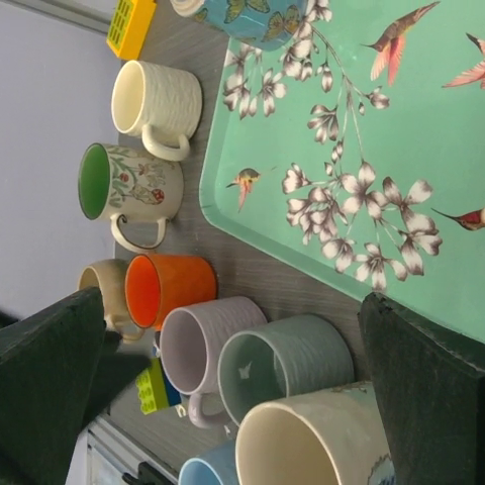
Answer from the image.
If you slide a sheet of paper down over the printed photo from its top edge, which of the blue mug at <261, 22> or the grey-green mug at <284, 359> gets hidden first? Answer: The blue mug
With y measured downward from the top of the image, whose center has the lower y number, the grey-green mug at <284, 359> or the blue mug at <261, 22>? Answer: The blue mug
